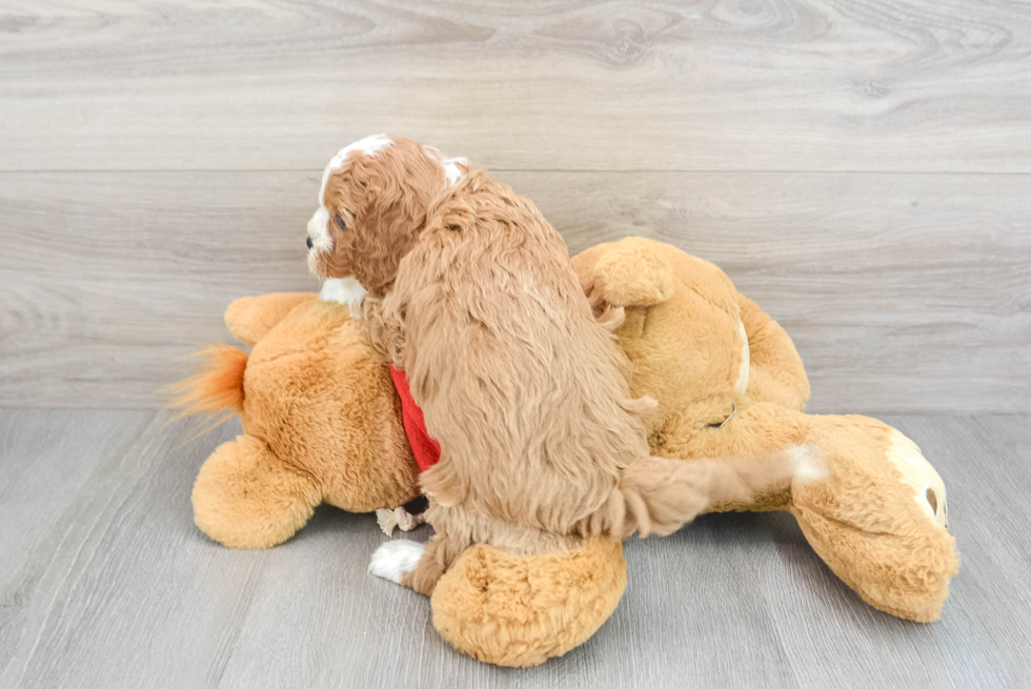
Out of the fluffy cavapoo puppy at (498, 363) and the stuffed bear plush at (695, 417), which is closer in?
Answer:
The fluffy cavapoo puppy.
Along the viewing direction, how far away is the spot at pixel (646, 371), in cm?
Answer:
Approximately 67.5 centimeters.
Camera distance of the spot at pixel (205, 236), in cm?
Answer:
Approximately 84.7 centimeters.
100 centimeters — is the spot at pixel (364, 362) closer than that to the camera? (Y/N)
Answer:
Y.
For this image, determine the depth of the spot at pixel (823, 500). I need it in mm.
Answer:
Approximately 669 millimeters.
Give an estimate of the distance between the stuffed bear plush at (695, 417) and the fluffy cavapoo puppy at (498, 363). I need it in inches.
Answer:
Approximately 7.4 inches.
